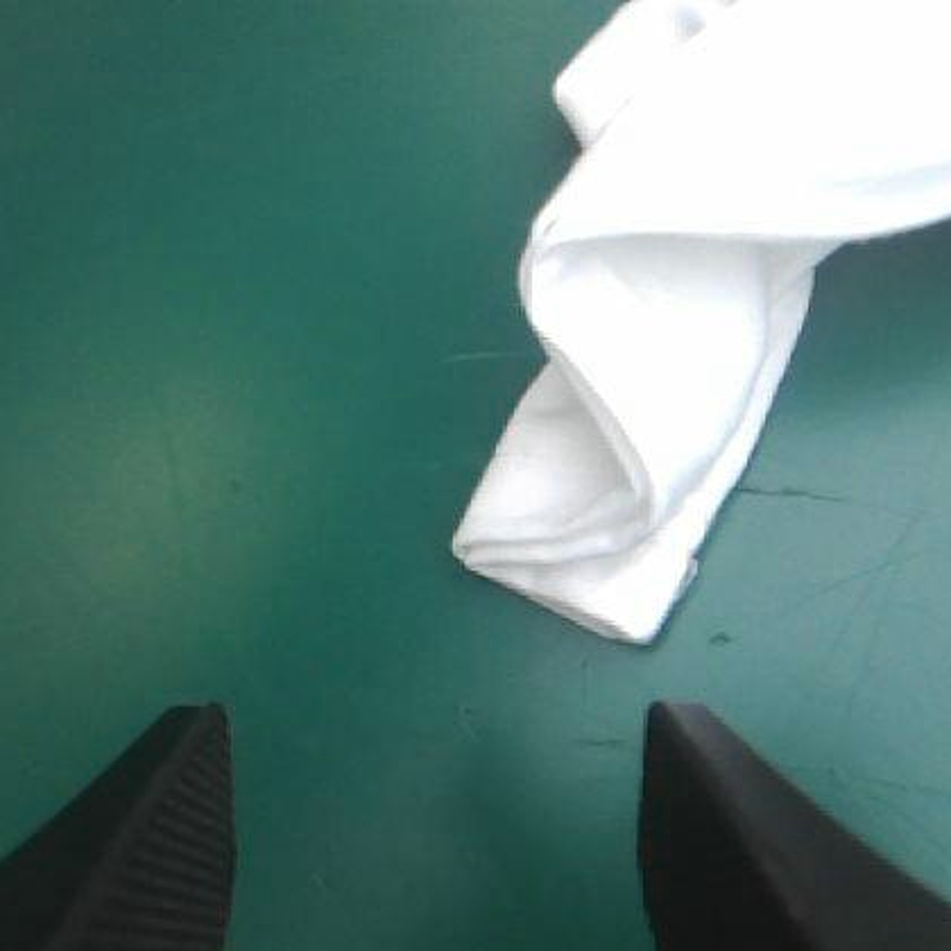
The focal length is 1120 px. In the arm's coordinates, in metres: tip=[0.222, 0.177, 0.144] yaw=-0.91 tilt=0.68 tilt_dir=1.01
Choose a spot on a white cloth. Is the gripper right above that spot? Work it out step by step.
White cloth: pixel (757, 134)
Spot straight below the gripper: (525, 790)
Error right in the picture ~ 0.040 m
Error up in the picture ~ 0.088 m
Picture right, in the arm's axes = (cos(yaw), sin(yaw)) = (cos(-0.91), sin(-0.91)) = (0.614, -0.790)
Picture up, in the arm's axes = (-sin(yaw), cos(yaw)) = (0.790, 0.614)
Move = error right * picture right + error up * picture up = 0.040 * (0.614, -0.790) + 0.088 * (0.790, 0.614) = (0.094, 0.022) m
New position = tip + move = (0.222, 0.177) + (0.094, 0.022) = (0.316, 0.199) m
Length of the move = sqrt(0.094**2 + 0.022**2) = 0.097 m
Lined up (within 0.02 m)? 0.097 >= 0.02, so no
